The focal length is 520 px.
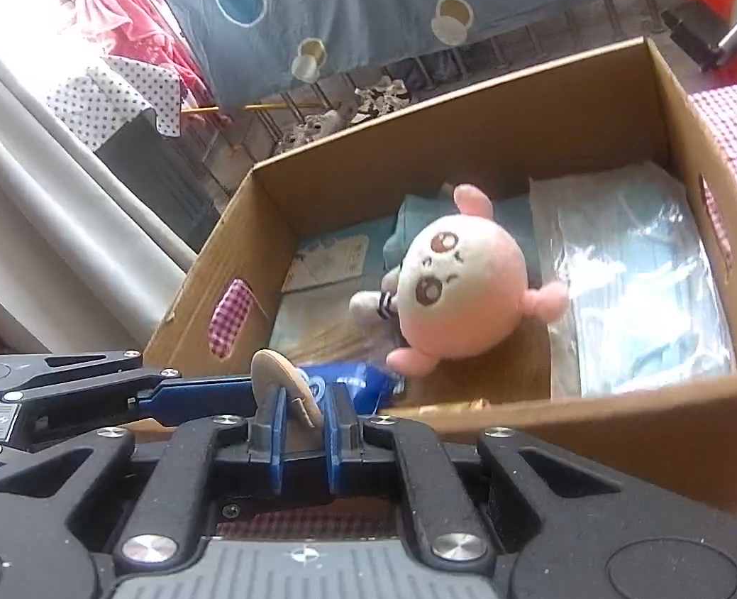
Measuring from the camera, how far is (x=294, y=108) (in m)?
2.05

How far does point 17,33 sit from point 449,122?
212.3 cm

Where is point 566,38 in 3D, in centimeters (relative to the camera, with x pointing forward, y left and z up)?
(154.1, -68.4, 84.9)

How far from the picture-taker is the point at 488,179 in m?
0.43

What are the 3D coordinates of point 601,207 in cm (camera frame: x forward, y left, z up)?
(35.9, -17.2, 6.4)

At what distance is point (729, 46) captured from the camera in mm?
721

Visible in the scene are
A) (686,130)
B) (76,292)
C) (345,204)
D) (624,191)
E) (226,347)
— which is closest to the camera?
(686,130)

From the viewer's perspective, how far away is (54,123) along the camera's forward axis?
1.08 m

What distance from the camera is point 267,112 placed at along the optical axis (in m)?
2.08

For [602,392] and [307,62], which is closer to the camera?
[602,392]

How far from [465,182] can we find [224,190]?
5.847 feet

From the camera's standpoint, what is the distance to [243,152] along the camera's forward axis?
2.07m

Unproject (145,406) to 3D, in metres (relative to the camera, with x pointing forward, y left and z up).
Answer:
(0.188, 0.084, -0.042)

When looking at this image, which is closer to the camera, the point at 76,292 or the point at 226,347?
the point at 226,347

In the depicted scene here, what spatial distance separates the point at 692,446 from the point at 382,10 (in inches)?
68.53

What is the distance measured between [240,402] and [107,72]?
4.955 feet

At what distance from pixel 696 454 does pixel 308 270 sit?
1.226ft

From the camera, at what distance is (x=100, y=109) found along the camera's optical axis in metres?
1.33

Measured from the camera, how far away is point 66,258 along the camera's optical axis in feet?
3.57

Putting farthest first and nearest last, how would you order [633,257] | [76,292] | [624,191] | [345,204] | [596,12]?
[596,12], [76,292], [345,204], [624,191], [633,257]

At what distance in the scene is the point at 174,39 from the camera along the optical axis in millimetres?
1918

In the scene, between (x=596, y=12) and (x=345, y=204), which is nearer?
(x=345, y=204)

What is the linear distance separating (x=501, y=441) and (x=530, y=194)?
1.102 feet
